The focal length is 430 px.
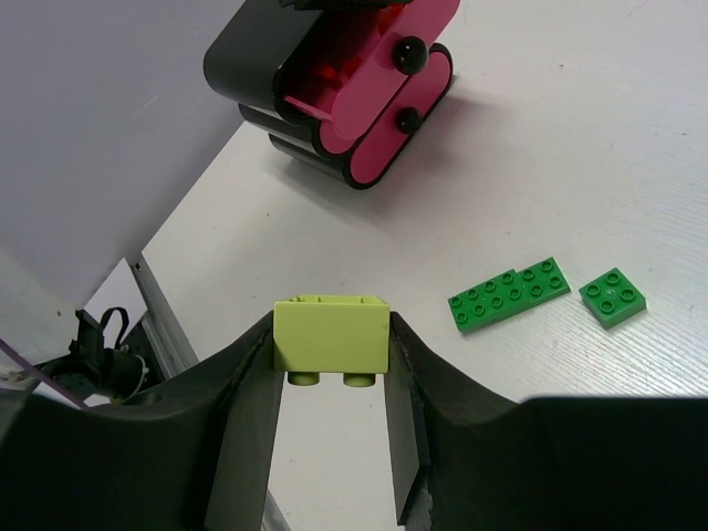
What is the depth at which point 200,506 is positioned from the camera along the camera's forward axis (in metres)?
0.07

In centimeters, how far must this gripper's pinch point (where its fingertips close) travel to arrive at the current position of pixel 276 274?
42.6

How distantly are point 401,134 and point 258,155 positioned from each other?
0.30 meters

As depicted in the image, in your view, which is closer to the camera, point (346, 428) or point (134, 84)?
point (346, 428)

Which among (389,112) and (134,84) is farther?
(134,84)

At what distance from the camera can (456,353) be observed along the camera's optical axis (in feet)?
1.26

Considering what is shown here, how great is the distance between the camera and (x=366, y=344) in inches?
4.88

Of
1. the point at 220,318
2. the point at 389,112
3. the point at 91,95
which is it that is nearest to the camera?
the point at 389,112

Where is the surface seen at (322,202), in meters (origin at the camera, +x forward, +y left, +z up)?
(0.573, 0.042, 0.091)

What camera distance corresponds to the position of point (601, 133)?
39.6cm

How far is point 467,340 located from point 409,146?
0.26 m

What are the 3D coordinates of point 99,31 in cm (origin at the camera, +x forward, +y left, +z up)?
(65.2, 38.9, 36.6)

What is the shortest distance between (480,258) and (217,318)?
0.37 m

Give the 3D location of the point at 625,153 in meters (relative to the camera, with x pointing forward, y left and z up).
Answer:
(0.375, -0.237, 0.104)

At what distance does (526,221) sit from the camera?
0.40m

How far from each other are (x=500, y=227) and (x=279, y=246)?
0.974 feet

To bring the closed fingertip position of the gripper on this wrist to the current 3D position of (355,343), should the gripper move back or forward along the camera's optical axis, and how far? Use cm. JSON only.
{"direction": "back", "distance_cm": 2.6}

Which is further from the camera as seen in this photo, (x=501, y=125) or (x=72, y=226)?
(x=72, y=226)

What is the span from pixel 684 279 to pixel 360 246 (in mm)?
304

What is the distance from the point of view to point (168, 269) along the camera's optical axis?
72.4cm

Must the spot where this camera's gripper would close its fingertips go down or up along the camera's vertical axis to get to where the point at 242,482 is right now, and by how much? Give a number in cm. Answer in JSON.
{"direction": "down", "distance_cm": 2.7}

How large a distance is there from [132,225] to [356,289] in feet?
1.81

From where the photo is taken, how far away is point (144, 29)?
0.68 m

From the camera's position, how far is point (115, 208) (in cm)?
78.4

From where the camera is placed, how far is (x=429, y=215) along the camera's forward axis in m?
0.47

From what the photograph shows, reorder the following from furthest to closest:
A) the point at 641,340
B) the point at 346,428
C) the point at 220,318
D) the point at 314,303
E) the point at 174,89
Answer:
1. the point at 174,89
2. the point at 220,318
3. the point at 346,428
4. the point at 641,340
5. the point at 314,303

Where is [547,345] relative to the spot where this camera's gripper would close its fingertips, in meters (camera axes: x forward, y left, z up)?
(0.195, -0.160, -0.042)
